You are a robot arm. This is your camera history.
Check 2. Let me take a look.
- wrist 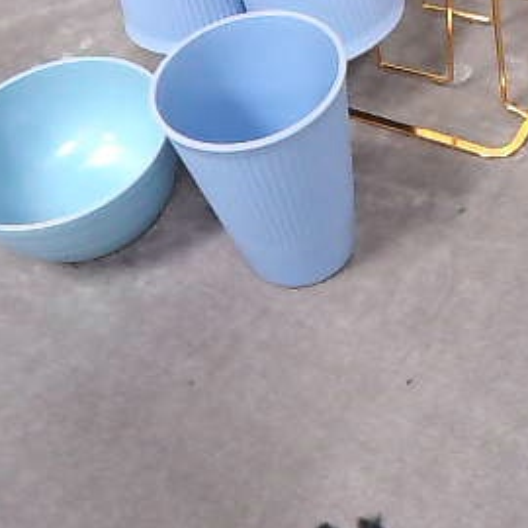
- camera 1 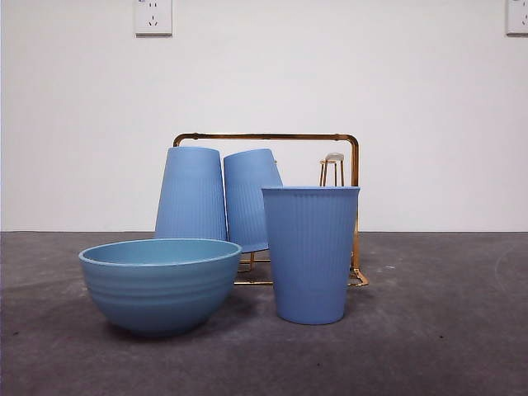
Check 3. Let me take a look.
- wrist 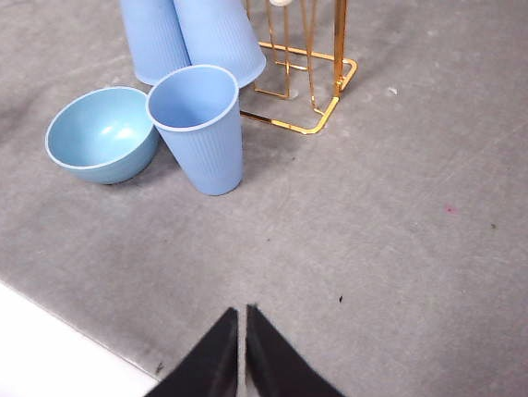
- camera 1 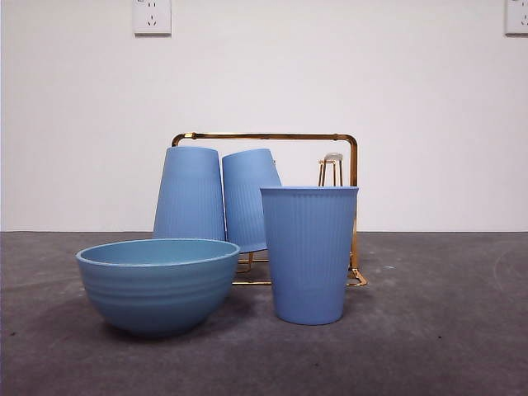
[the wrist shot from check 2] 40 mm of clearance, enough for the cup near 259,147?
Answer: no
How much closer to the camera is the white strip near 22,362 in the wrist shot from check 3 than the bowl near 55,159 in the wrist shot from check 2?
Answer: 120 mm
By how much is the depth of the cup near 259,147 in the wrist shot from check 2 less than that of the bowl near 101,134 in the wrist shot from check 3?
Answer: 152 mm
